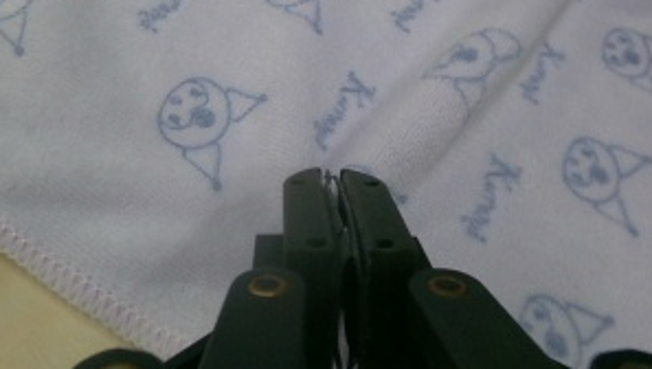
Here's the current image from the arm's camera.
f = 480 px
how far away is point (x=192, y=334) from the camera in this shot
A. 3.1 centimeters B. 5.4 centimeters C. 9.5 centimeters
C
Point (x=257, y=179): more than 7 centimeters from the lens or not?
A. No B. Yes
B
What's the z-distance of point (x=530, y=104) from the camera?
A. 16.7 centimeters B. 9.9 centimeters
A
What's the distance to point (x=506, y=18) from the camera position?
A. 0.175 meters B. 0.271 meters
A
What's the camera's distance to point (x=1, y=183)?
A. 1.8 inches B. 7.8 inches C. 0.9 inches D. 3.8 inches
D
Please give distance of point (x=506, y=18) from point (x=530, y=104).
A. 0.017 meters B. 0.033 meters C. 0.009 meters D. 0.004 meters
B
